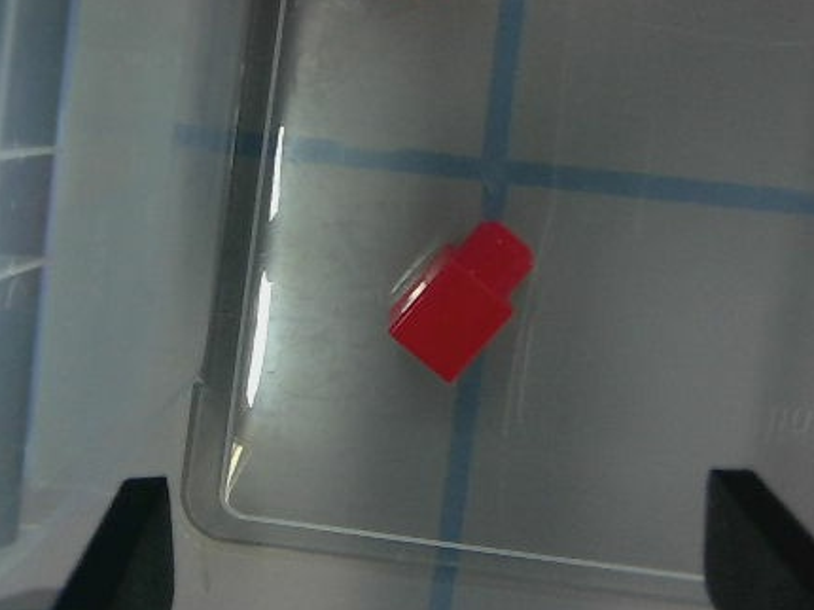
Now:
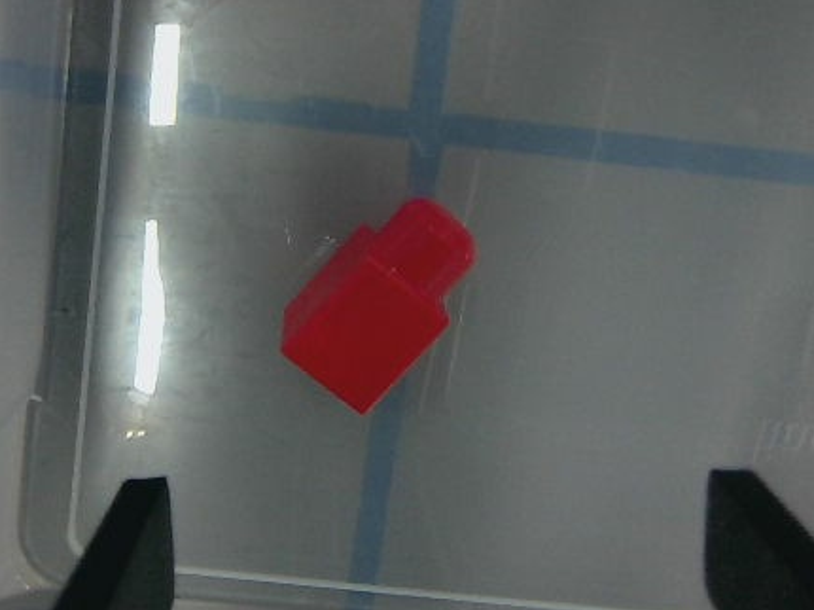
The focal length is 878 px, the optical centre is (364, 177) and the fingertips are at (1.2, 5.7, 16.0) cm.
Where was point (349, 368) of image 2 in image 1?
[439, 345]
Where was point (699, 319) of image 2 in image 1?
[715, 321]
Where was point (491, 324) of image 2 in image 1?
[548, 322]
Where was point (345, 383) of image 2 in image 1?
[436, 357]
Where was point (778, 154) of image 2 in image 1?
[772, 190]
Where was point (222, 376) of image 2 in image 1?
[341, 362]
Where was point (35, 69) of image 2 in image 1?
[214, 131]
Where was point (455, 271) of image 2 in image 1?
[518, 273]
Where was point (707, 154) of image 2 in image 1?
[714, 190]
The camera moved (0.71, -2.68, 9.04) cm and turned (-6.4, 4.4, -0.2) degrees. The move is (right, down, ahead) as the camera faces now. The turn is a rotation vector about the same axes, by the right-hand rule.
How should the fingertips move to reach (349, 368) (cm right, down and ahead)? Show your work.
Same point in image 1: (439, 345)
Lens distortion: small
Corrected for the turn = (439, 345) rotated by (6.4, -4.4, 0.2) degrees = (370, 245)
Parallax in y = 245 − 368 = -123 px
Pixels from centre = 245 − 177 = 68 px
Depth = (focal length × move down − pixels from centre × move ahead) / parallax = (878 × (-2.68) − 68 × 9.04) / (-123) = (-2353.04 − 614.72) / (-123) = -2967.76 / (-123) = 24.1 cm
Right of the camera = (x − centre x) × depth / focal length = (349 − 364) × 24.1 / 878 = -0.4 cm
Down from the camera = (y − centre y) × depth / focal length = (368 − 177) × 24.1 / 878 = 5.2 cm
From the fingertips = (right, down, depth) − fingertips = (-0.4, 5.2, 24.1) − (1.2, 5.7, 16.0) = (-1.6, -0.5, 8.1) cm
Between the fingers? no
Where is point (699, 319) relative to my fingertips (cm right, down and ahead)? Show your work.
Same point in image 1: (715, 321)
Lens distortion: small
Corrected for the turn = (715, 321) rotated by (6.4, -4.4, 0.2) degrees = (635, 220)
Parallax in y = 220 − 319 = -99 px
Pixels from centre = 220 − 177 = 43 px
Depth = (focal length × move down − pixels from centre × move ahead) / parallax = (878 × (-2.68) − 43 × 9.04) / (-99) = (-2353.04 − 388.72) / (-99) = -2741.76 / (-99) = 27.7 cm
Right of the camera = (x − centre x) × depth / focal length = (699 − 364) × 27.7 / 878 = 10.6 cm
Down from the camera = (y − centre y) × depth / focal length = (319 − 177) × 27.7 / 878 = 4.5 cm
From the fingertips = (right, down, depth) − fingertips = (10.6, 4.5, 27.7) − (1.2, 5.7, 16.0) = (9.4, -1.2, 11.7) cm
Between the fingers? no
